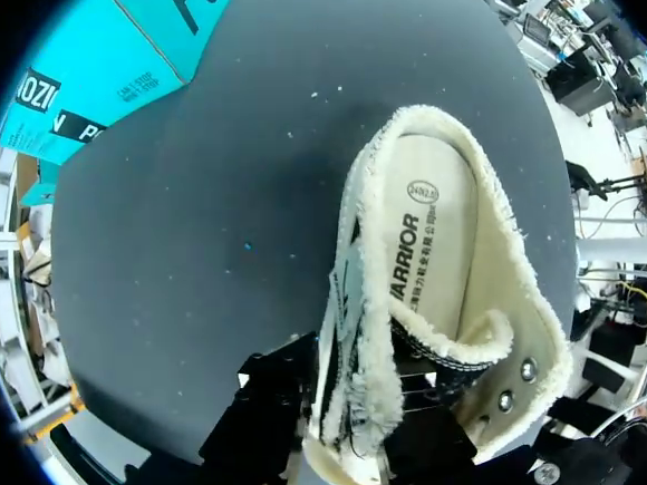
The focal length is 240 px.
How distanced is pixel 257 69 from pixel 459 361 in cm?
22.8

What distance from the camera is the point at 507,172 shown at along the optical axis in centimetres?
14.8

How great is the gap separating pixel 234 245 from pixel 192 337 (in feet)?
0.254

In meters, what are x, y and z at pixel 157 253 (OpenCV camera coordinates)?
(-0.126, 0.007, 0.147)

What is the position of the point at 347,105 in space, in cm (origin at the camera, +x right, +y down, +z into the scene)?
(1.6, -9.9, 14.9)

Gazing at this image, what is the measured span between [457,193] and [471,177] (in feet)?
0.045

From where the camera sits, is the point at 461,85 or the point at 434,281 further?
the point at 461,85

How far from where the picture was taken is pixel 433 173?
11.8cm

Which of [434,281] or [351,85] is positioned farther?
[351,85]

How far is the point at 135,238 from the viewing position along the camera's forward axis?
0.485 feet

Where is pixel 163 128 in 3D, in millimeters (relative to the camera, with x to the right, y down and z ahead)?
(-138, -99, 151)

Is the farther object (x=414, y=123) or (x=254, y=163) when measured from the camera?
(x=254, y=163)

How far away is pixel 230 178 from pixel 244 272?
6.4cm

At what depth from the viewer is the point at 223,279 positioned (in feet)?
0.480

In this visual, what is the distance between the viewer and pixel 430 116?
0.350ft

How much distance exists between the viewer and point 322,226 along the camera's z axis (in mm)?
147

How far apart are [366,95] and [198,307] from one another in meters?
0.196

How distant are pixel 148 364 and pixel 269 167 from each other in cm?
19.4

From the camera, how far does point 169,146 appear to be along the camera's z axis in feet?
0.492

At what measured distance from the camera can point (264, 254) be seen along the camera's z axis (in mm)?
147

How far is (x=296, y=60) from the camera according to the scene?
151 mm
